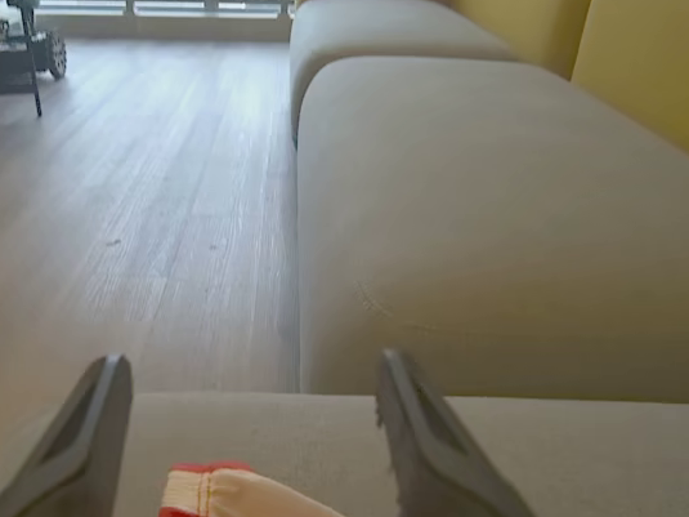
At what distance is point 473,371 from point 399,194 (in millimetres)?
269

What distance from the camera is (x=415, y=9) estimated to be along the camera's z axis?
218.4 centimetres

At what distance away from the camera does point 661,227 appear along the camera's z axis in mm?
731

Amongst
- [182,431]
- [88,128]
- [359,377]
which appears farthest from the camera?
[88,128]

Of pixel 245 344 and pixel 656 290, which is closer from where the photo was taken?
pixel 656 290

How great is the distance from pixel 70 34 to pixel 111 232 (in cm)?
270.6

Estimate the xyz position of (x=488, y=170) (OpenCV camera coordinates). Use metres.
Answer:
(0.182, -0.110, 0.855)

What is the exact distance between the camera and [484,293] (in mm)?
605

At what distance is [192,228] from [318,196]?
657 millimetres

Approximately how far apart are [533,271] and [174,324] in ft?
2.296

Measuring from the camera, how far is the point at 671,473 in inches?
14.50

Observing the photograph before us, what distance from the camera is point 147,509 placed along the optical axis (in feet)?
1.014

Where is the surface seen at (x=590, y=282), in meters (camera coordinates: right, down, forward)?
(0.226, 0.024, 0.622)

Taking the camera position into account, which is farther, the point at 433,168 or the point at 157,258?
the point at 157,258

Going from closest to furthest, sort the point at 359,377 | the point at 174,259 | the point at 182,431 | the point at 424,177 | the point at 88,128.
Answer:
the point at 182,431
the point at 359,377
the point at 424,177
the point at 174,259
the point at 88,128

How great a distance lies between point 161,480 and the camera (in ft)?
1.082

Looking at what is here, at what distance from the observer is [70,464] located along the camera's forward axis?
7.5 centimetres

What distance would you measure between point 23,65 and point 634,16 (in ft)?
7.496

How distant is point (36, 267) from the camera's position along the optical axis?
1.260m

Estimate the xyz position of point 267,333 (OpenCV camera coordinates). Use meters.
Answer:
(-0.138, 0.134, 1.123)

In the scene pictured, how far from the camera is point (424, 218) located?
71.5cm

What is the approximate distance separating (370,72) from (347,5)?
106.4 centimetres

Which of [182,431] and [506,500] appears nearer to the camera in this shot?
[506,500]
